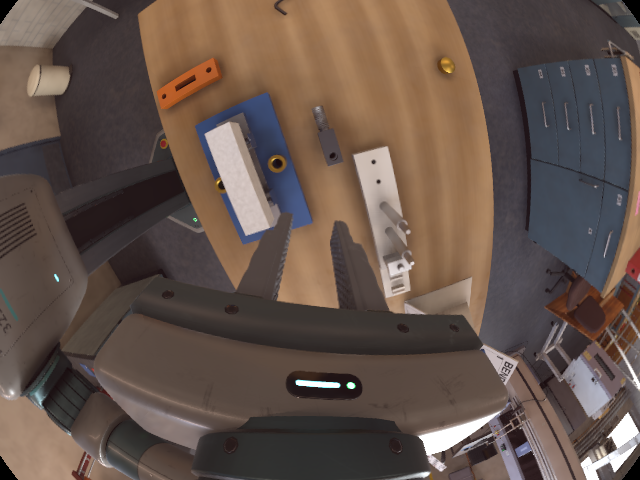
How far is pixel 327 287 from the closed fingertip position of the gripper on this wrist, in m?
0.309

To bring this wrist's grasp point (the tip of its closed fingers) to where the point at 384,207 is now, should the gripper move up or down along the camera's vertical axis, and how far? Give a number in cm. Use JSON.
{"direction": "up", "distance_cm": 4.4}

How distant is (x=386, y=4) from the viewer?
0.254m

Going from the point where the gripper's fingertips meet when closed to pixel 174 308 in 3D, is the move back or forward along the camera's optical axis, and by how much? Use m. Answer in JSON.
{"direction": "back", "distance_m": 0.146}

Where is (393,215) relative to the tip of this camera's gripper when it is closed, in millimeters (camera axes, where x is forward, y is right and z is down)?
(122, 116, -26)

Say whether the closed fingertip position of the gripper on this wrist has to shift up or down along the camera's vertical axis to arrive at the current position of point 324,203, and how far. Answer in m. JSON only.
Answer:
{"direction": "up", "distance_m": 0.056}

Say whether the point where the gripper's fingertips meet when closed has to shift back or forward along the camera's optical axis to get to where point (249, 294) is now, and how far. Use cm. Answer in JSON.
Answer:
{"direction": "back", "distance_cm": 11.7}

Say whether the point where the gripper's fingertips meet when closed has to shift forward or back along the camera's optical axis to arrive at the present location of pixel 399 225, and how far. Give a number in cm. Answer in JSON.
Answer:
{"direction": "forward", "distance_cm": 9.9}

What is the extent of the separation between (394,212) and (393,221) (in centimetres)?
2.0

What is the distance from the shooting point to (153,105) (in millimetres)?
966

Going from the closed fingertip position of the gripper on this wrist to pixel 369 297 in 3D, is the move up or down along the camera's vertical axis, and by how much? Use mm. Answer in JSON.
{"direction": "down", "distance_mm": 37}

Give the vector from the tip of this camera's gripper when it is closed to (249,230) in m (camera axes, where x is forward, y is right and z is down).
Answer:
(0.119, -0.095, -0.004)

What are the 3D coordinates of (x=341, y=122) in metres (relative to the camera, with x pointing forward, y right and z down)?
(0.357, 0.036, -0.198)

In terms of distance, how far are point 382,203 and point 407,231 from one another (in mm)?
113

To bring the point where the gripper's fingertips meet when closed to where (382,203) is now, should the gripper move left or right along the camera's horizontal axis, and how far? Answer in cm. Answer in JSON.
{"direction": "right", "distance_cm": 11.5}

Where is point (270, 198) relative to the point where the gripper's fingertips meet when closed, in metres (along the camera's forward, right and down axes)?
(0.142, -0.069, -0.054)

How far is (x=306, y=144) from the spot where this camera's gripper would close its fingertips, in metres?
0.225

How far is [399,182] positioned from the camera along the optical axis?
40.2cm

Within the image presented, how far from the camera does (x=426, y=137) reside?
1.199ft
